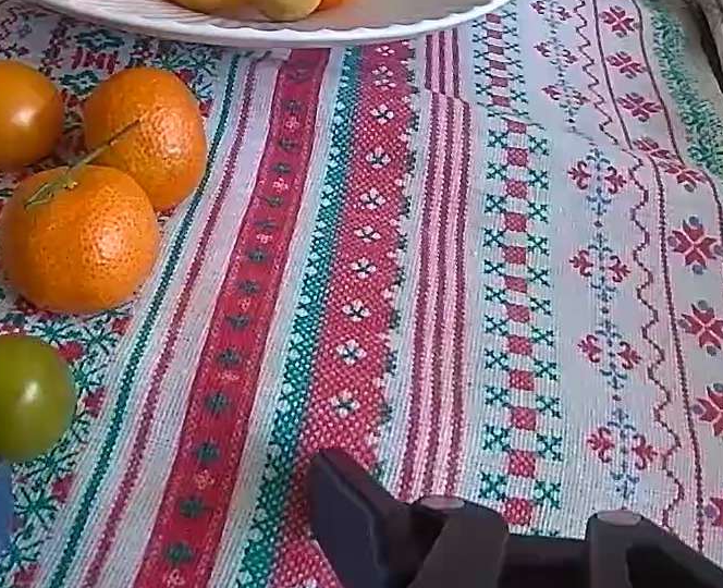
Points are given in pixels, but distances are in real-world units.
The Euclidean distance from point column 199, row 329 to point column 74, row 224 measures 0.038 metres.
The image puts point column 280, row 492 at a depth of 0.166 metres.
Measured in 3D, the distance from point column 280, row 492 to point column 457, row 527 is 0.080 metres.
